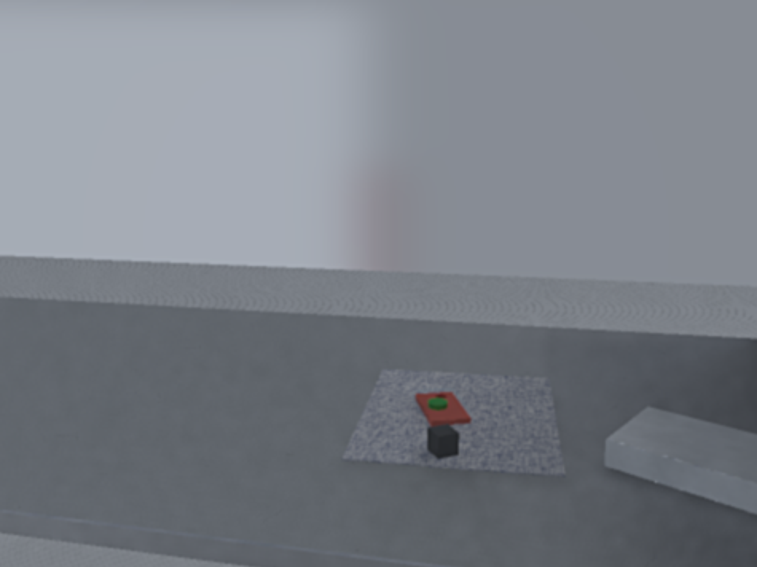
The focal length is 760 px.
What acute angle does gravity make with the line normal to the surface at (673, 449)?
1°.
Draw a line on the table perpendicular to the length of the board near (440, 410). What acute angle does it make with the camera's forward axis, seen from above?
80°.
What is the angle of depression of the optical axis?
13°.
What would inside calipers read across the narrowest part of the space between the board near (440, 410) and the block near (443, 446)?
5.8 cm.
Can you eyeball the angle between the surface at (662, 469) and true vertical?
0°.
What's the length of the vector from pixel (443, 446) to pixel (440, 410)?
12.5 cm.
